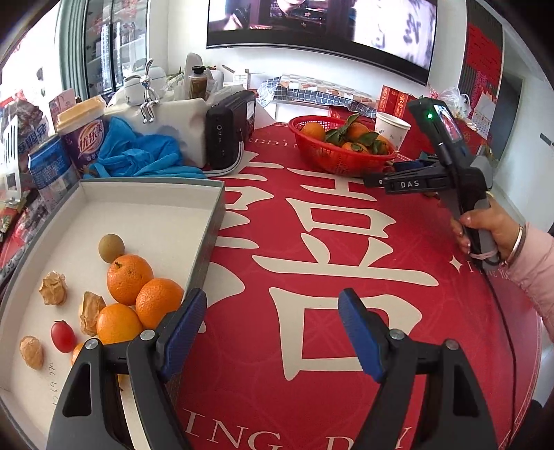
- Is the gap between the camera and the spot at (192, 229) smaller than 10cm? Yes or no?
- no
